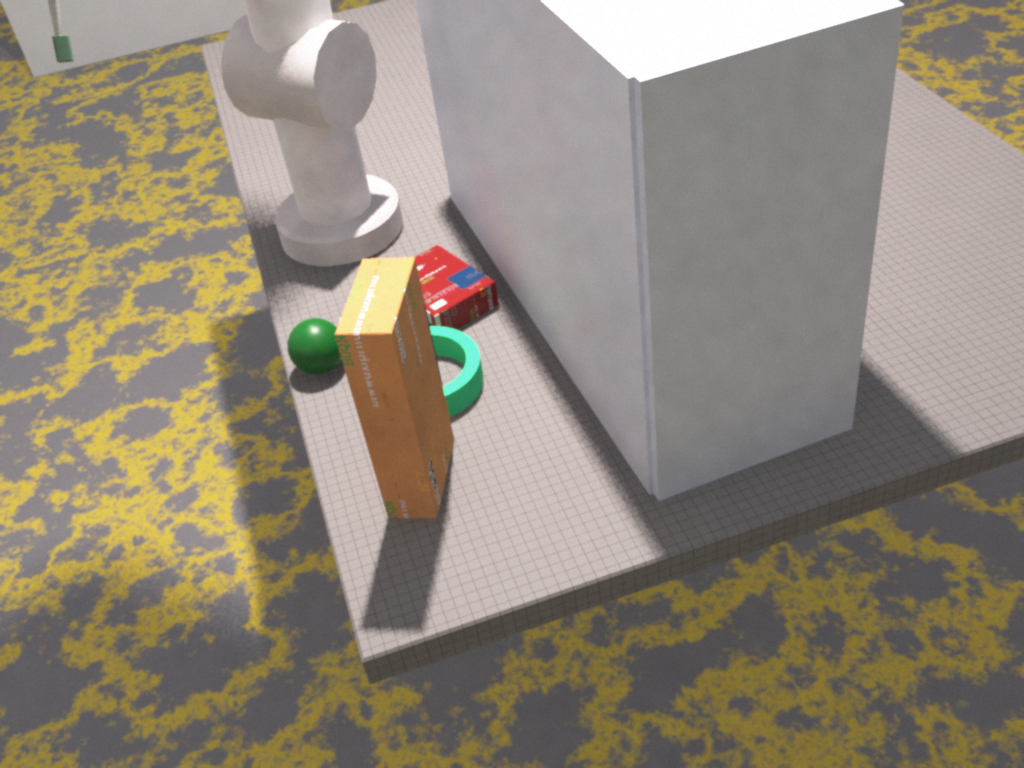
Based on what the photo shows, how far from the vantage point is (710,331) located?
72.0 cm

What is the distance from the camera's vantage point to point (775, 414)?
79.5cm

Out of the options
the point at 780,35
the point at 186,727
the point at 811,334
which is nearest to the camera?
the point at 780,35

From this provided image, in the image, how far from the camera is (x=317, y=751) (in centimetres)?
146.5

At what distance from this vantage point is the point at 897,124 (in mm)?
1164

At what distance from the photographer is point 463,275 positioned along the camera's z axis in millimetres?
1003

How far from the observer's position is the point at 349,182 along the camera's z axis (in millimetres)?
1063

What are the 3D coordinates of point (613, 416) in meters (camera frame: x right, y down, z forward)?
(0.078, 0.025, 0.836)

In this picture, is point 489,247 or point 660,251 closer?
point 660,251

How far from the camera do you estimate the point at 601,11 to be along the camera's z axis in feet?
2.167

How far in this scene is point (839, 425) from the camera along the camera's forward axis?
83.1cm

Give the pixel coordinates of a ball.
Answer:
[314, 346]

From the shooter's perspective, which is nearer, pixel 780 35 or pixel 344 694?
pixel 780 35

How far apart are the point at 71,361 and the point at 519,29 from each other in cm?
170.6

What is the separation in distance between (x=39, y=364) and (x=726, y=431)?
1.791m

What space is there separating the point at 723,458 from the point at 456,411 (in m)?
0.228

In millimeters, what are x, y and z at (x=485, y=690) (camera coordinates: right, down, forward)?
(-37, 424, 1505)

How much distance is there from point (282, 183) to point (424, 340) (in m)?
0.518
